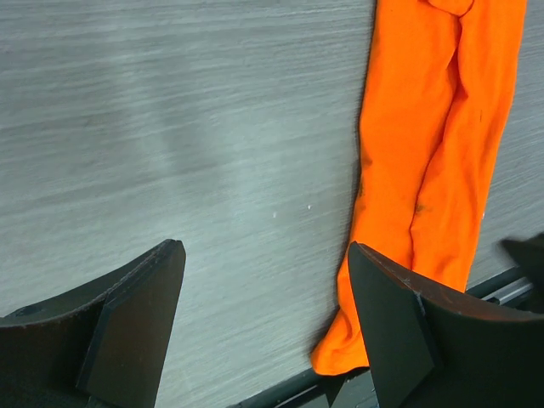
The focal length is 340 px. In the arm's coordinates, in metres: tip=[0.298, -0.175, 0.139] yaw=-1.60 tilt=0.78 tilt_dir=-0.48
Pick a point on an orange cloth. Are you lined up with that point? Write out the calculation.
Orange cloth: pixel (443, 65)
Where the gripper would land if it went straight down: (202, 201)
Error right in the picture ≈ 0.227 m
Error up in the picture ≈ 0.118 m
Picture right, in the arm's axes = (cos(yaw), sin(yaw)) = (cos(-1.60), sin(-1.60)) = (-0.029, -1.000)
Picture up, in the arm's axes = (-sin(yaw), cos(yaw)) = (1.000, -0.029)
Move = error right × picture right + error up × picture up = 0.227 × (-0.029, -1.000) + 0.118 × (1.000, -0.029) = (0.111, -0.230) m
New position = tip + move = (0.298, -0.175) + (0.111, -0.230) = (0.409, -0.405) m
Length of the move = √(0.111² + (-0.230)²) = 0.255 m
Lined up (within 0.02 m)? 0.255 ≥ 0.02, so no
